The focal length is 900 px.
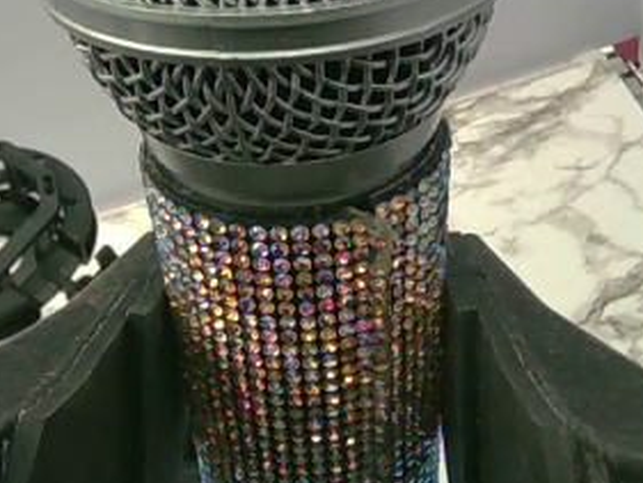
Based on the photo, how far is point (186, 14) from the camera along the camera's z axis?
0.259ft

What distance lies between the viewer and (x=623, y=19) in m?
0.746

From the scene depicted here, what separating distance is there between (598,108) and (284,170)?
0.664 m

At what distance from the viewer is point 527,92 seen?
741 millimetres

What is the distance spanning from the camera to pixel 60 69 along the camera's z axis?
0.678 metres

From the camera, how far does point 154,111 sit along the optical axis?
0.298 ft

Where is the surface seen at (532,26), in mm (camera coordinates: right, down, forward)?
(176, -180, 733)

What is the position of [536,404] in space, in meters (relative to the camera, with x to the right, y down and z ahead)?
(0.019, 0.014, 0.080)

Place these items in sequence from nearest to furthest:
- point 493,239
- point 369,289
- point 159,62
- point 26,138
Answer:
point 159,62 < point 369,289 < point 493,239 < point 26,138

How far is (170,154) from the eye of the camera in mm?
98

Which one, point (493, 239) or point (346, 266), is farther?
point (493, 239)

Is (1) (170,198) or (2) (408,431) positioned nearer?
(1) (170,198)

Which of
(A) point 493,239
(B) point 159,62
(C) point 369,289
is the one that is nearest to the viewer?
(B) point 159,62

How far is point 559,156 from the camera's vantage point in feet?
2.257

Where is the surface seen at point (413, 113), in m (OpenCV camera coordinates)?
(0.010, -0.013, 0.092)

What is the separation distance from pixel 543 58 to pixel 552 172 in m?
0.134

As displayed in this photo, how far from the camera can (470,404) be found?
0.369 feet

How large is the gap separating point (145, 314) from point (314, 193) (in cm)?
2.8

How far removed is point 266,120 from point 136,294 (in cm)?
3.9

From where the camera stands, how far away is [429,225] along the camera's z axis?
10.8 centimetres

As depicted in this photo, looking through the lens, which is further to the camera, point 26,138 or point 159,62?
point 26,138

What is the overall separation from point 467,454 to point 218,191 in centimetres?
5.0

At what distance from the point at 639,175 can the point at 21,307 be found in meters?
0.441
